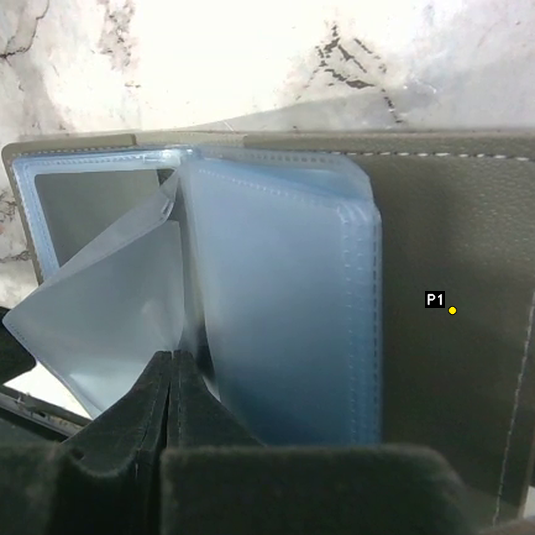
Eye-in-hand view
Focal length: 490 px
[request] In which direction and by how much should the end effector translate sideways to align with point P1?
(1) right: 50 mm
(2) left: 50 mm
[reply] (1) right: 50 mm
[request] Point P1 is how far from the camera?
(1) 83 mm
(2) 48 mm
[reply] (1) 83 mm
